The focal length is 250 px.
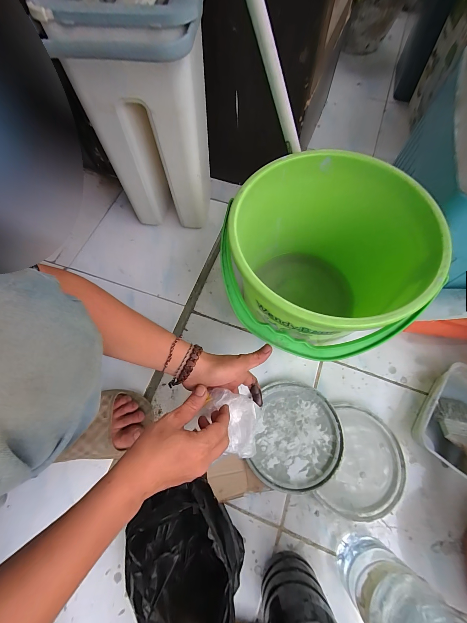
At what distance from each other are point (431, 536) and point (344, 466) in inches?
6.28

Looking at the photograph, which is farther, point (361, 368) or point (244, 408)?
point (361, 368)

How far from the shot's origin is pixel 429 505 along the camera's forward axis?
16.80 inches

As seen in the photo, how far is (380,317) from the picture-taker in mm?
282

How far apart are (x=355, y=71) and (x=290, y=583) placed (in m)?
1.531

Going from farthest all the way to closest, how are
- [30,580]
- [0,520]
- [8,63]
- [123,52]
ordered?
[8,63] > [0,520] > [123,52] > [30,580]

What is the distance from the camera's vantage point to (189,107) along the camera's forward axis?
0.395 meters

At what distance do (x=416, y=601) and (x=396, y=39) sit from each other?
199.1 cm

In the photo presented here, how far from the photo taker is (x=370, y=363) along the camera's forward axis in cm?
51.5

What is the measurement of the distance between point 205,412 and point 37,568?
20.8 centimetres

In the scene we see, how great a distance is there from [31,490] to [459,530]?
0.720m

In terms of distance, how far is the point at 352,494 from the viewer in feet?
1.392

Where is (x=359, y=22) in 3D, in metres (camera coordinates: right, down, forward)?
(0.497, -1.144, 0.992)

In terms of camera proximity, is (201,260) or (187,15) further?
(201,260)

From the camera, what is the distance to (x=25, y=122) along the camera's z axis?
1.927 feet

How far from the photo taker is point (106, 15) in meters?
0.309

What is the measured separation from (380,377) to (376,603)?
0.325m

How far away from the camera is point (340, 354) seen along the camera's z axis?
0.377 m

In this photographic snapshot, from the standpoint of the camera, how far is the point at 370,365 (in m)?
0.514

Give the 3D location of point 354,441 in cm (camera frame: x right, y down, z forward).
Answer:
(22.1, 23.7, 45.7)

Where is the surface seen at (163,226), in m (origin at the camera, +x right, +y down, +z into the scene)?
(-0.172, -0.209, 0.618)

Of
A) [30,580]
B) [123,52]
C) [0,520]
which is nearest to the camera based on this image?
[30,580]
